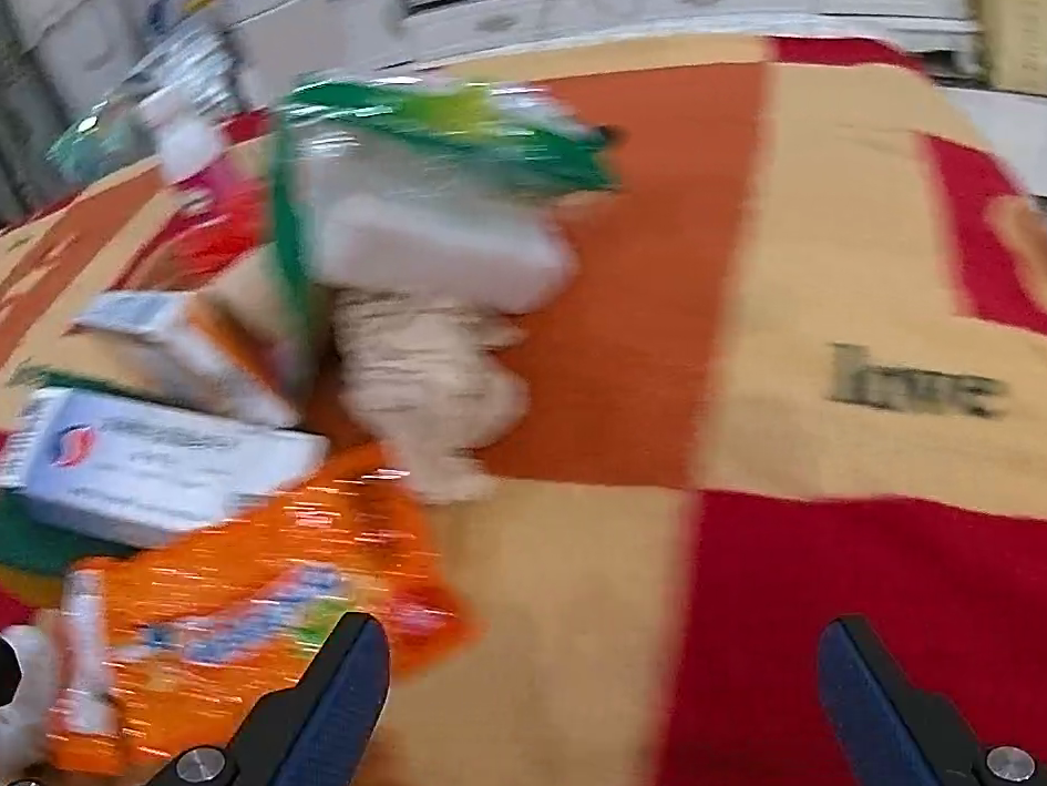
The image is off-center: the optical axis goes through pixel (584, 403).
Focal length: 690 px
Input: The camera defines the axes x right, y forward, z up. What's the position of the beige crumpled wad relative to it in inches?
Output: (-1.9, 7.7, 0.8)
